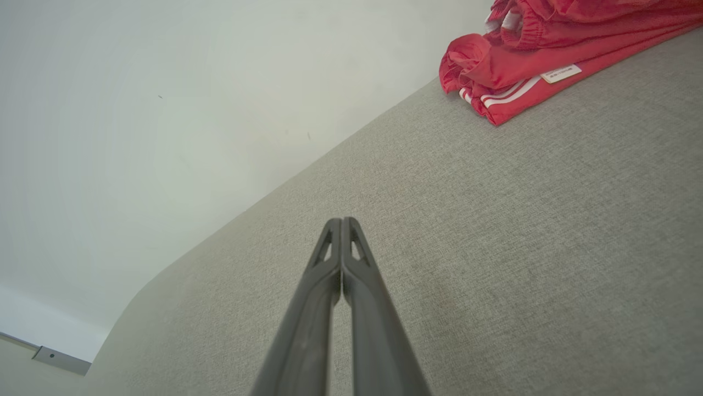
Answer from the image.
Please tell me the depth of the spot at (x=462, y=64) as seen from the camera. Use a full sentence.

The distance from the camera to the spot at (x=462, y=64) is 281 mm.

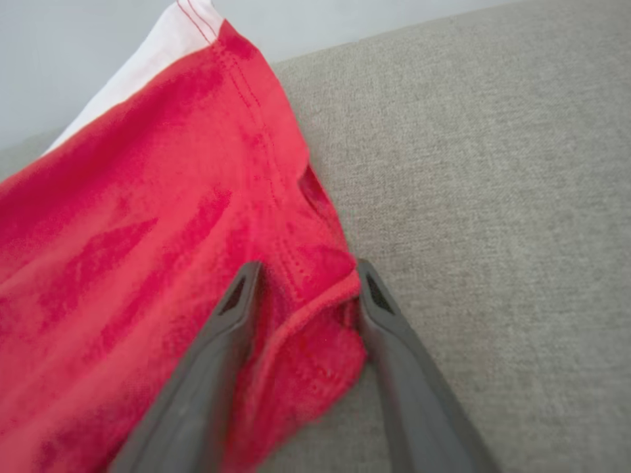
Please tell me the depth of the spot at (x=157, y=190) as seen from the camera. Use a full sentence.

The distance from the camera to the spot at (x=157, y=190) is 150 mm.

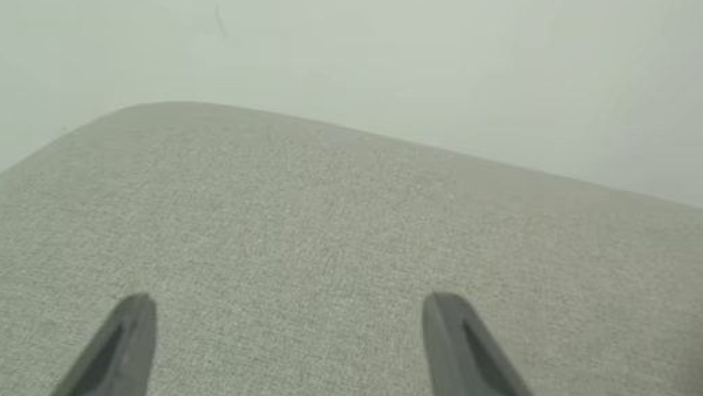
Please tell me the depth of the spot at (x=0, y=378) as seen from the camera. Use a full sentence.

The distance from the camera to the spot at (x=0, y=378) is 237 mm.

